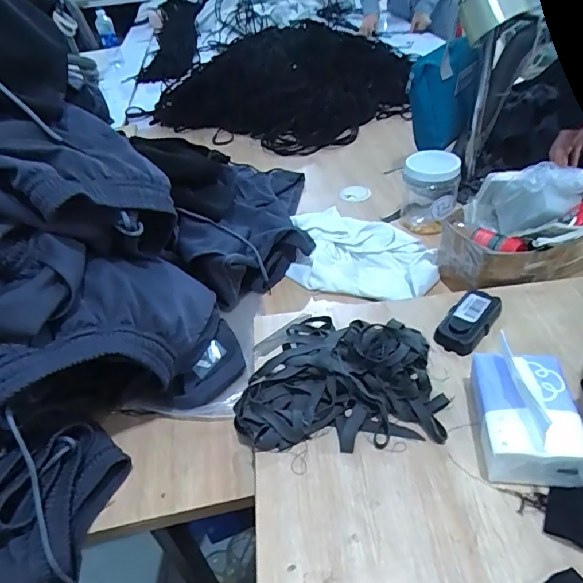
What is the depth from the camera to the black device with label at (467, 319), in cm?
58.7
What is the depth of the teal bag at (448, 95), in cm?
86.9
